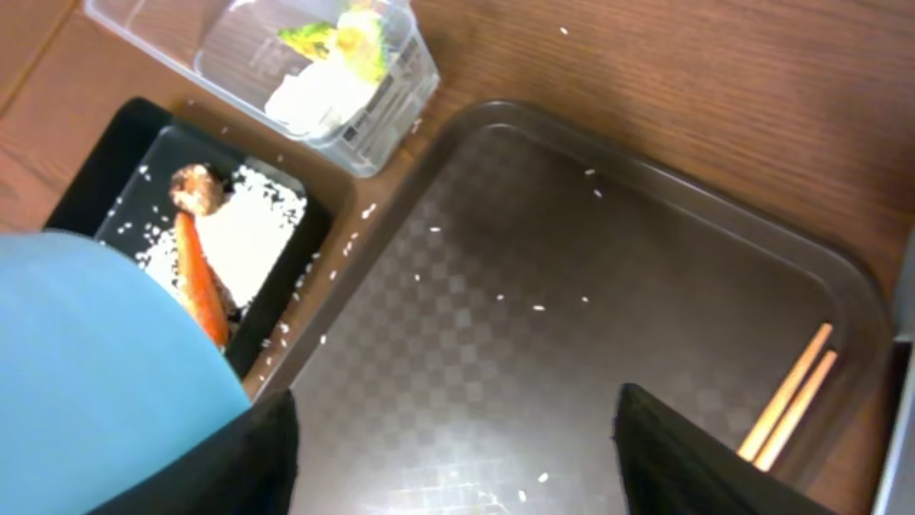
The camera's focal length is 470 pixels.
the light-blue cup vertical alignment error from the tool axis, hand camera: 2 cm up
the light-blue cup horizontal offset from tool tip: 5 cm left
